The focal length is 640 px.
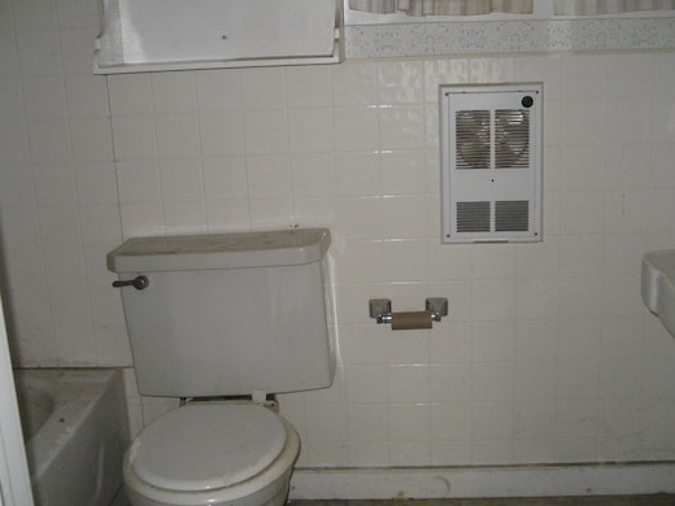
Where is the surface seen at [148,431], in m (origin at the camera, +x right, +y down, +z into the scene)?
(-0.47, 0.44, 1.60)

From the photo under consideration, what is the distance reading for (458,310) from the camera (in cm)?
188

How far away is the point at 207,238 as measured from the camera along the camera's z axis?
1.82 meters

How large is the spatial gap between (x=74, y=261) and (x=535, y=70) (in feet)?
4.69

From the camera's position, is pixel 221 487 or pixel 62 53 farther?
pixel 62 53

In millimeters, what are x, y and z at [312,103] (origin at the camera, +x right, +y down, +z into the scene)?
(-70, -415, 1766)

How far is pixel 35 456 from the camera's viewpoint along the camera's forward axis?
152 centimetres

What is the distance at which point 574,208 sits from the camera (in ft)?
5.90

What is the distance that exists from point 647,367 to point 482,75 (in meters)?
0.99

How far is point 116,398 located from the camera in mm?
1936

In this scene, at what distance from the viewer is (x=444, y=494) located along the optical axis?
78.5 inches

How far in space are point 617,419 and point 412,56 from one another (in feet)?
4.07

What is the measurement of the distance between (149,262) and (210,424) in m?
0.45

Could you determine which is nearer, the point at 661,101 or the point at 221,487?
the point at 221,487

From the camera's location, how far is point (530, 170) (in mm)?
1775

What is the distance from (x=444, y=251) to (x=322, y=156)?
17.4 inches

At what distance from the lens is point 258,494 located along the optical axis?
1.40 meters

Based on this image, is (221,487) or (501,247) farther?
(501,247)

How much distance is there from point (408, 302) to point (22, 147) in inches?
47.4

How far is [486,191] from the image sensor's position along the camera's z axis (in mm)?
1792

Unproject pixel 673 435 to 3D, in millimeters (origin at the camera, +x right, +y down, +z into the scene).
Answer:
(1018, 553, 1944)
